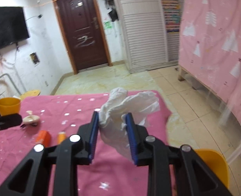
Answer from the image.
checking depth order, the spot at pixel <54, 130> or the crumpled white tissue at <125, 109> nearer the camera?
The closer one is the crumpled white tissue at <125, 109>.
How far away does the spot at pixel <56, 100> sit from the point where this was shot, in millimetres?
Close to 388 mm.
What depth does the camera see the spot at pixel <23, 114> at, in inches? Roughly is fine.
14 in, roughly.
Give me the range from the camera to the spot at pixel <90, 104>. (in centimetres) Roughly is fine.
Estimated at 34 cm.
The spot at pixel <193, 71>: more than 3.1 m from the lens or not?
No.
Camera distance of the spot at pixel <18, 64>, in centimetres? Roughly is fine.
109 cm or so.
